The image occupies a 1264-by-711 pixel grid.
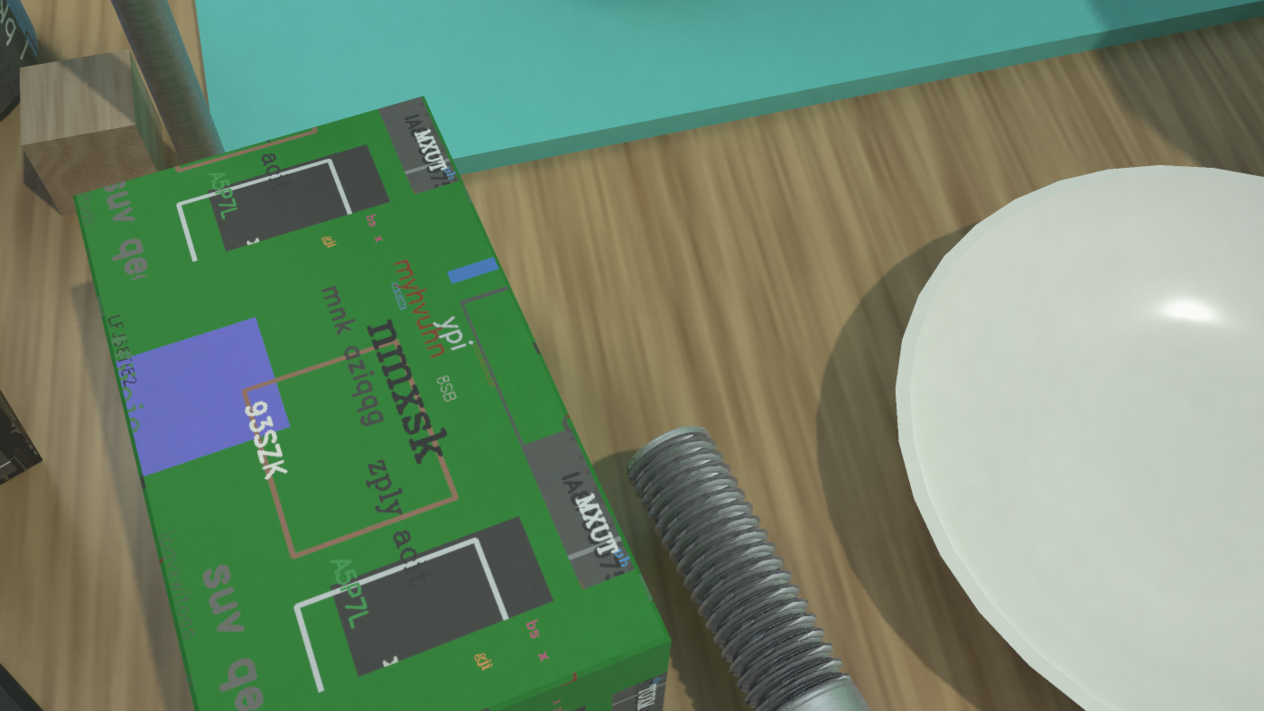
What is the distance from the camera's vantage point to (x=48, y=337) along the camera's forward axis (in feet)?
0.985

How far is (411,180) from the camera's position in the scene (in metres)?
0.243

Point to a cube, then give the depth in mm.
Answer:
[88,124], 302 mm

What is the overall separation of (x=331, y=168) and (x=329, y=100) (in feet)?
0.322

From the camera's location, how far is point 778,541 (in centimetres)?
27.5

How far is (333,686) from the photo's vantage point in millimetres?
189

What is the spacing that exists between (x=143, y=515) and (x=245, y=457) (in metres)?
0.081

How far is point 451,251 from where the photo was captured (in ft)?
0.767

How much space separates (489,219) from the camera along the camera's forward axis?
0.322 meters

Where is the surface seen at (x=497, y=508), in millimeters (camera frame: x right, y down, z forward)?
(-22, 25, 205)

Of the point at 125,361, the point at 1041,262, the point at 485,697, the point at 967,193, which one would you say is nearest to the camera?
the point at 485,697

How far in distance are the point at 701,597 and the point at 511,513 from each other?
0.055 meters

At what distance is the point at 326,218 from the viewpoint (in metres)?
0.237

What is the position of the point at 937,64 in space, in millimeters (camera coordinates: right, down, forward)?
(85, -81, 346)

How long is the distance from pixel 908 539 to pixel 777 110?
5.10 inches

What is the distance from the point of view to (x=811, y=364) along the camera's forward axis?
0.983 feet

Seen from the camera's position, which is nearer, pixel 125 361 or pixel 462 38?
pixel 125 361

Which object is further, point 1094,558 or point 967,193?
point 967,193
